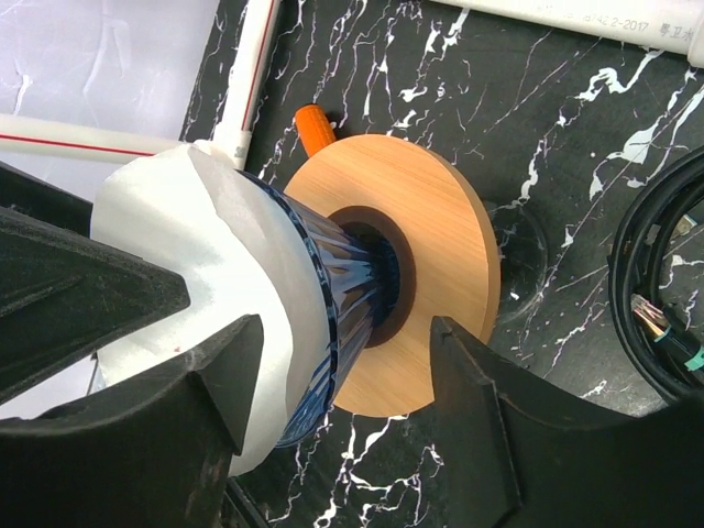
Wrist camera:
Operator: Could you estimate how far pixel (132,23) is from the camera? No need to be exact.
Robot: 485mm.
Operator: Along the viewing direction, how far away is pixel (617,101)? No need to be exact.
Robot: 264mm.
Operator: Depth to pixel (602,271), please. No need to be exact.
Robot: 272mm.
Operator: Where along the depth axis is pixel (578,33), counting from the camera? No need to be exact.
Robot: 275mm.
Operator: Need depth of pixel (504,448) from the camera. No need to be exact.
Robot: 71mm.
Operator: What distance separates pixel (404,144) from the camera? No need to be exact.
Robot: 188mm.
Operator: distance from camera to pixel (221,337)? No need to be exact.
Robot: 120mm.
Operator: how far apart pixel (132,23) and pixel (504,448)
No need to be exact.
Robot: 550mm.
